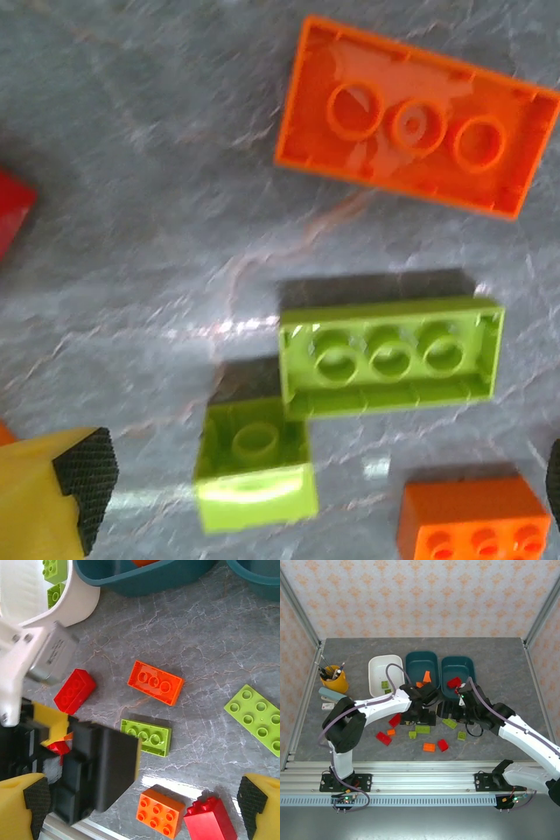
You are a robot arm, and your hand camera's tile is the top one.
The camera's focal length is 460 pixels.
distance from fingertips to the orange studded brick located at (x=475, y=525)?
93 mm
What is the two-direction offset between the gripper axis and the upturned long orange brick located at (x=419, y=114)?
right by 21 mm, up by 60 mm
how much sideways and how much vertical for the gripper to target the small lime brick located at (x=252, y=463)
left by 21 mm, down by 25 mm
I need to center on the long lime brick located at (x=390, y=357). Shift left or right?
right
100 mm forward along the gripper axis — would that still leave it short of the upturned long orange brick located at (x=419, y=114)?
no
The small lime brick located at (x=252, y=463): how far in front of the fingers, along the direction the hand points?
19 mm
distance camera the long lime brick located at (x=390, y=357)
139 mm
